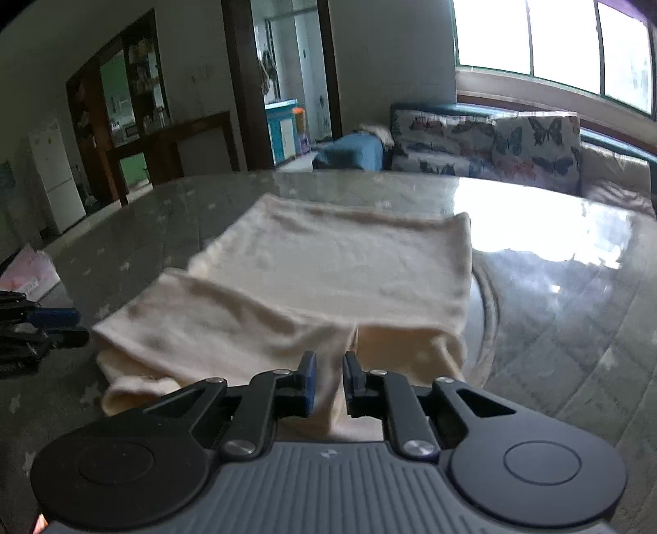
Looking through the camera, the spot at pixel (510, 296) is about 0.23 m away.
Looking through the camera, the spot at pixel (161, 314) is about 0.23 m away.
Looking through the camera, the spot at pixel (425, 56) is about 1.43 m away.
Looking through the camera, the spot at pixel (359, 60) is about 1.59 m away.
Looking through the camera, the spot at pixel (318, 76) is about 3.63 m away.
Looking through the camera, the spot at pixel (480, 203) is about 0.39 m away.
